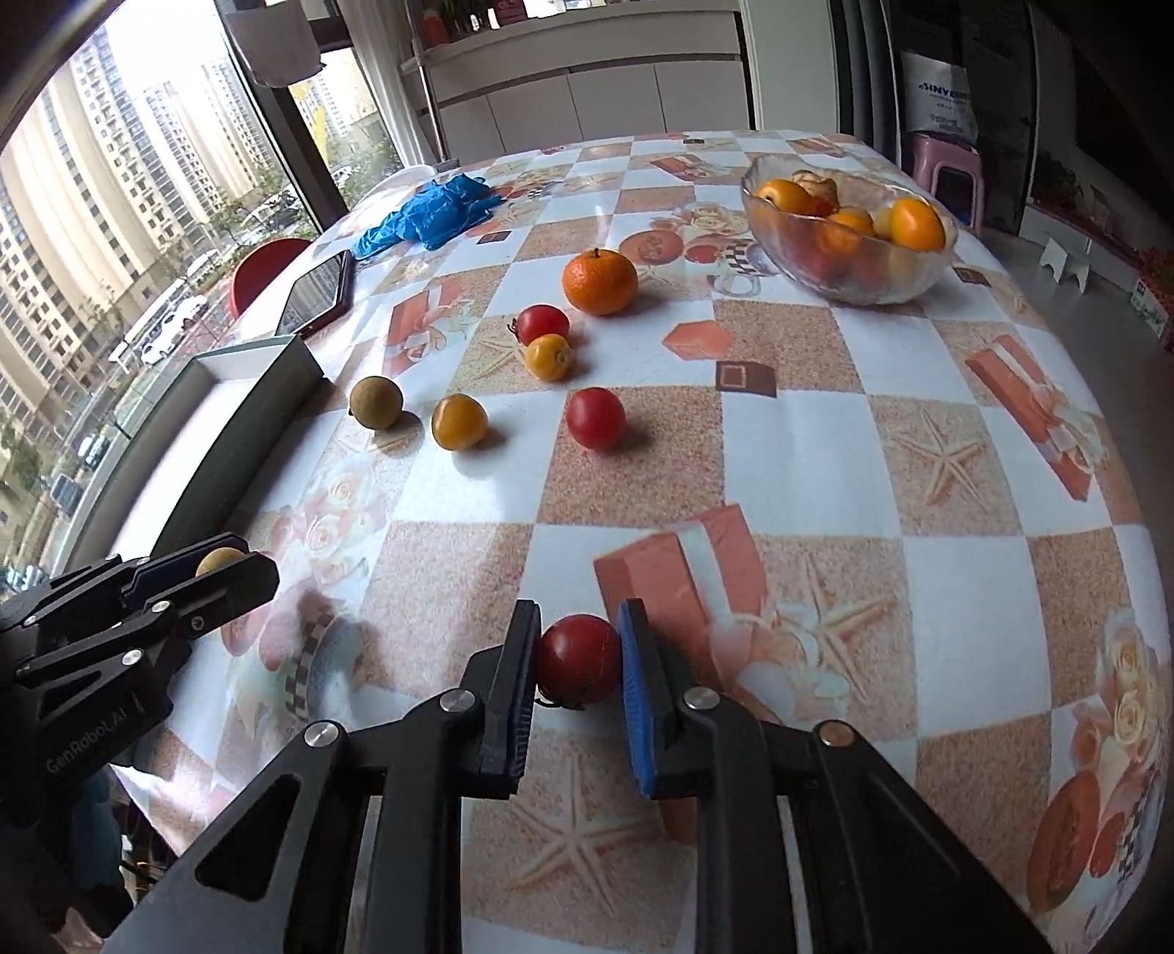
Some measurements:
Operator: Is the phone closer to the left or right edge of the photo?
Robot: Left
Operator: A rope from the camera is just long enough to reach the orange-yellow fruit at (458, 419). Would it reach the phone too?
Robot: No
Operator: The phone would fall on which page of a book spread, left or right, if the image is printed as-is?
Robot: Left
